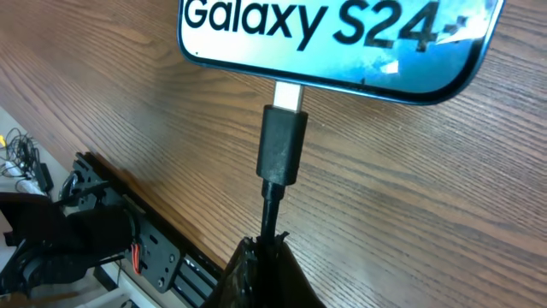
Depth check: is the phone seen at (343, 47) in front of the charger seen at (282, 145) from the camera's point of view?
Yes.

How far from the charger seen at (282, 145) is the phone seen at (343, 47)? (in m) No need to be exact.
About 0.03 m.

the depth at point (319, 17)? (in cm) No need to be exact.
About 6 cm.

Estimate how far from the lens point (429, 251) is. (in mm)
About 237 mm.

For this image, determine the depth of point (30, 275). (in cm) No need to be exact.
About 24 cm.

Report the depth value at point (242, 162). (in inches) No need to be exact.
About 12 in.

